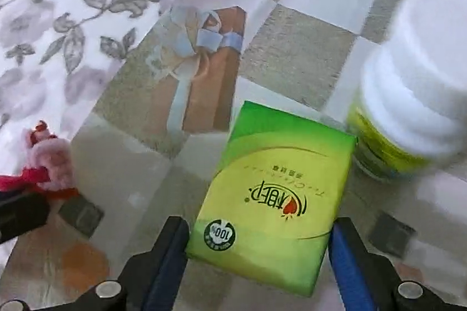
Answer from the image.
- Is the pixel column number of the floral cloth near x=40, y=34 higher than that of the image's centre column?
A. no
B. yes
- A. no
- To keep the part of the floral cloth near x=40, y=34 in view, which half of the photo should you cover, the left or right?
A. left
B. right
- B. right
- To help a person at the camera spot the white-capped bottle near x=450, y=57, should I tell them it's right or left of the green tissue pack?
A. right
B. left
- A. right
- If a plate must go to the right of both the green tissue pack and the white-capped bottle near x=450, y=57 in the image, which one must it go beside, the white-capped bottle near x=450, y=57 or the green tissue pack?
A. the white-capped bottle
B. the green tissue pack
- A. the white-capped bottle
